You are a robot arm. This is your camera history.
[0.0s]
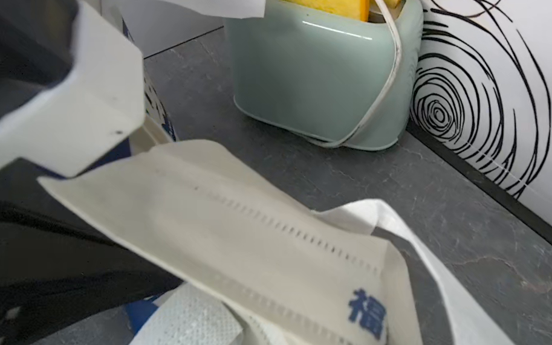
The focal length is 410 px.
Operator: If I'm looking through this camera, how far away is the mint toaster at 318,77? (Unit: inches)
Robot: 17.4
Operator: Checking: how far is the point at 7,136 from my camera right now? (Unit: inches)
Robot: 4.3
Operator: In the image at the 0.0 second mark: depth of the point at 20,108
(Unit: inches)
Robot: 4.2
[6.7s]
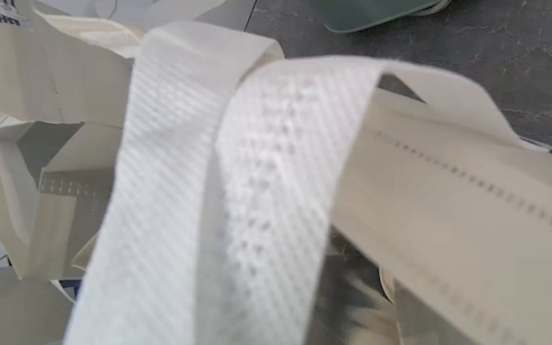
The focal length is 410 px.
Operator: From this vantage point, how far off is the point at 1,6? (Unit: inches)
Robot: 10.8
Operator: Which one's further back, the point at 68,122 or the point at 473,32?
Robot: point at 473,32
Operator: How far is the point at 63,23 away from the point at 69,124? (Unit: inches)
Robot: 2.6
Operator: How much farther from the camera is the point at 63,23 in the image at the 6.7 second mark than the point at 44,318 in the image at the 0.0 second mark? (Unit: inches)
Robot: 3.2
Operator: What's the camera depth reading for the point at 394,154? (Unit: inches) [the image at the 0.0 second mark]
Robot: 19.8
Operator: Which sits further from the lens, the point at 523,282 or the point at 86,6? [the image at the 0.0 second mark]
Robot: point at 523,282
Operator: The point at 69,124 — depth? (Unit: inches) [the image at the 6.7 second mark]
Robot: 9.8
